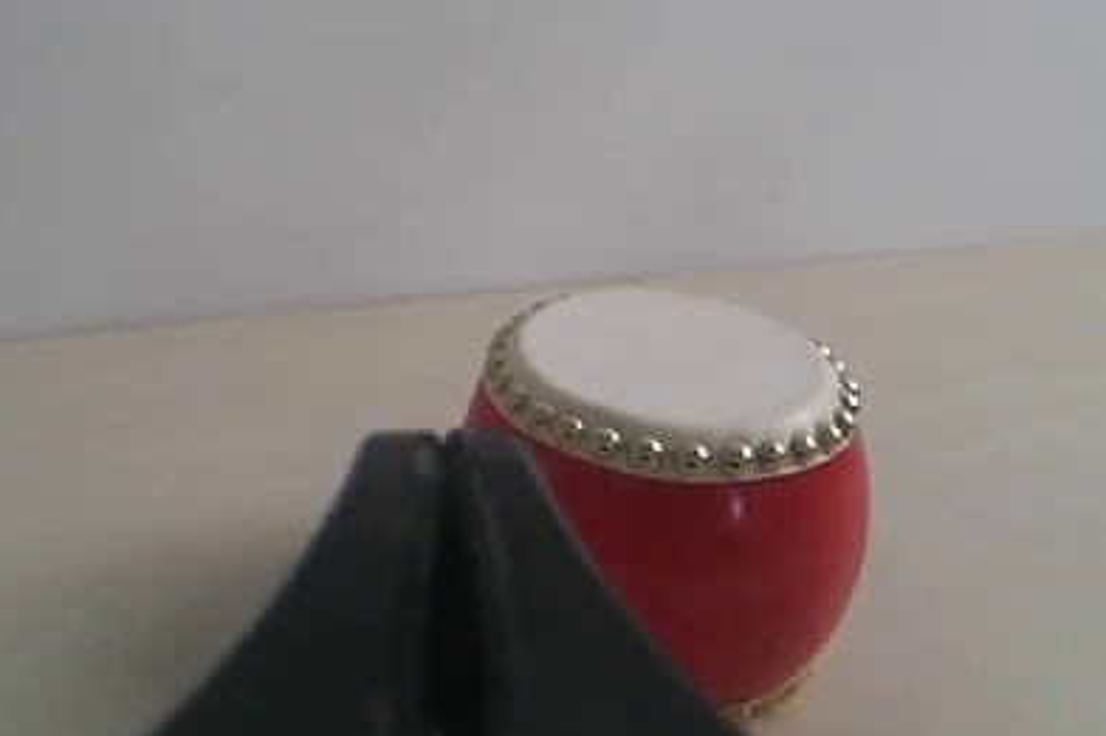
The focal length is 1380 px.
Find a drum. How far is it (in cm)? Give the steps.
Location: (692, 435)
Opposite edges: (570, 297), (843, 609)
Size in the image = sqrt((843 - 570)^2 + (609 - 297)^2) = 415 px
True size: about 13.5 cm
Distance from the camera = focal length * true size / size in the image = 1380 * 13.5 / 415 = 44.9 cm
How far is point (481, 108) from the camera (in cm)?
73.4
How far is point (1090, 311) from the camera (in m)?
0.789
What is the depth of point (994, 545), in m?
0.555
